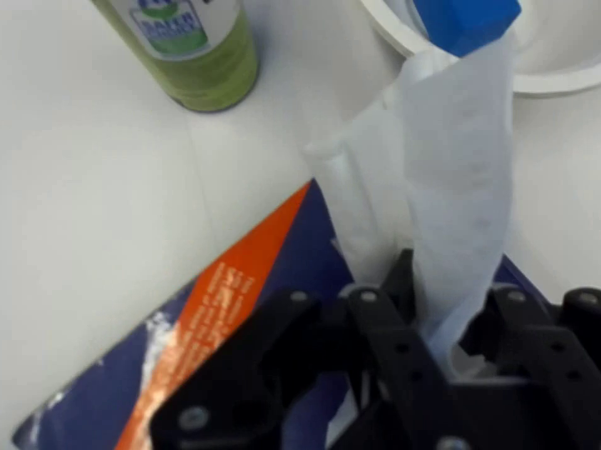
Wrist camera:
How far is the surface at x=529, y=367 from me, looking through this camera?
3.5 inches
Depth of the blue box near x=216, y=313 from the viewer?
7.0 inches
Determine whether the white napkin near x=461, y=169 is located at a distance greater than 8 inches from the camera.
No
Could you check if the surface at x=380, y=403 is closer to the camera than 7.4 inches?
Yes
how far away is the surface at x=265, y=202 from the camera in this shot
9.0 inches
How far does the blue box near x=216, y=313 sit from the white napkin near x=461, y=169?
4.1 inches
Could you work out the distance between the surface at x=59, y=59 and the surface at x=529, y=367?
10.0 inches
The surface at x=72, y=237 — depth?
9.1 inches
